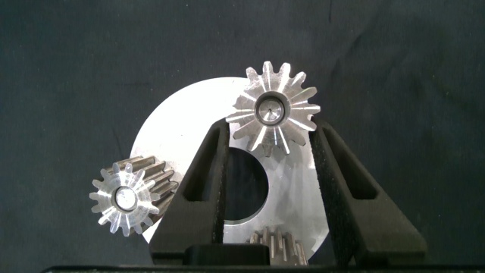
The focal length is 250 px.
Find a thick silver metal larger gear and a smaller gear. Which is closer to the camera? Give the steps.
Thick silver metal larger gear: at (273, 107), depth ≈ 10.6 cm
Smaller gear: at (133, 196), depth ≈ 13.8 cm
Compare the depths: 10.6 < 13.8
Closer: thick silver metal larger gear
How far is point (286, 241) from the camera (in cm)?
15.0
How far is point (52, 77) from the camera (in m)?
0.171
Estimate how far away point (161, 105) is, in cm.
15.8
